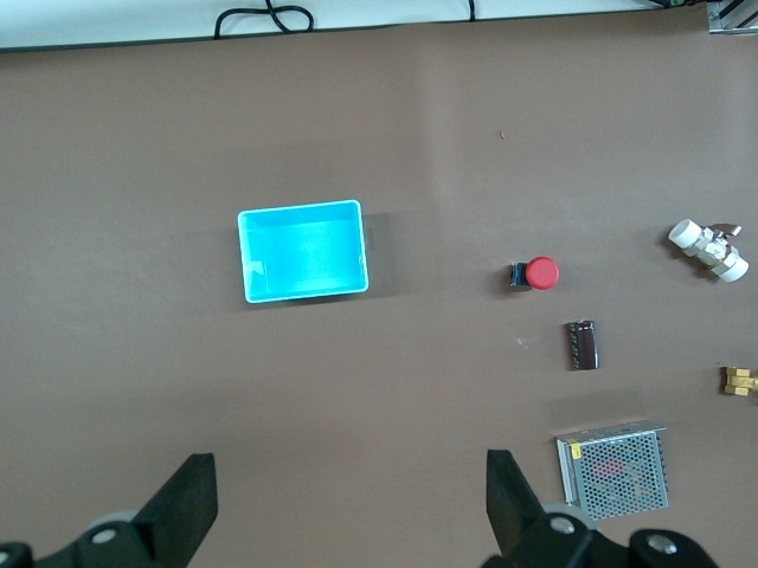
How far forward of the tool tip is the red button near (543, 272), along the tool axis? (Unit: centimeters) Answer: 36.8
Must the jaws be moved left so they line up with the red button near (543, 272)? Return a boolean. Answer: False
